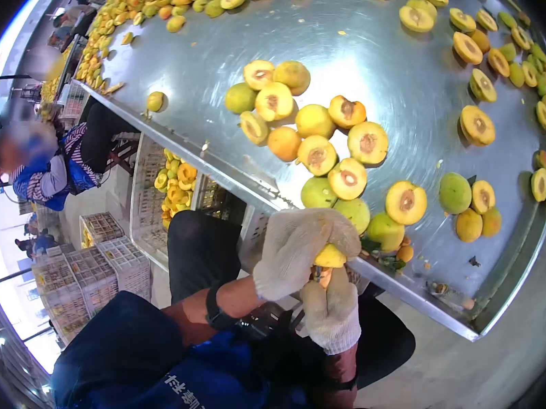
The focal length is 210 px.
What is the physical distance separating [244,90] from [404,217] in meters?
0.339

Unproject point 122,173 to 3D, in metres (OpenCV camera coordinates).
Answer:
(-1.078, -0.225, 1.206)

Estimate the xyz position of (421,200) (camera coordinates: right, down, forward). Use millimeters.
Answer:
(217, -7, 252)

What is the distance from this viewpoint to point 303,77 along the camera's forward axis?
0.302 metres

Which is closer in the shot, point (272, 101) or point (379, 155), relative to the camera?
point (379, 155)

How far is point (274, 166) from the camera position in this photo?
368mm

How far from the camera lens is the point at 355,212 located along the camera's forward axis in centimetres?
29.2

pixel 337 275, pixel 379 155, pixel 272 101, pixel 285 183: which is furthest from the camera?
pixel 285 183

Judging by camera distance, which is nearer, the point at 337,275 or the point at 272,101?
the point at 337,275

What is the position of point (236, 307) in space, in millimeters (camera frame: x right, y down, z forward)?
(-49, 138, 256)

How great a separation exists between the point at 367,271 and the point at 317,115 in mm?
244

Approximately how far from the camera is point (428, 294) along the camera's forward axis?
27.2 cm

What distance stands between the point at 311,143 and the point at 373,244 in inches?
7.06

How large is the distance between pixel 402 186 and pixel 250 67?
312 millimetres

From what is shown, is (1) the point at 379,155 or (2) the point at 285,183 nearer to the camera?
(1) the point at 379,155

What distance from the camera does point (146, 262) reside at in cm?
117.0

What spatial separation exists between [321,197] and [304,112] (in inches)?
5.33

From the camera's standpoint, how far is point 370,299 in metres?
0.548

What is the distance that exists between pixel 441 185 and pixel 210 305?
1.323ft

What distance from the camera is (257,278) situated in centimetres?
23.5

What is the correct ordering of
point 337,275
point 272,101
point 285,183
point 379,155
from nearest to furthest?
point 337,275 < point 379,155 < point 272,101 < point 285,183

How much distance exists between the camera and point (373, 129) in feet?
0.875

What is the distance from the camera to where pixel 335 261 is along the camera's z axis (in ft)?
0.655
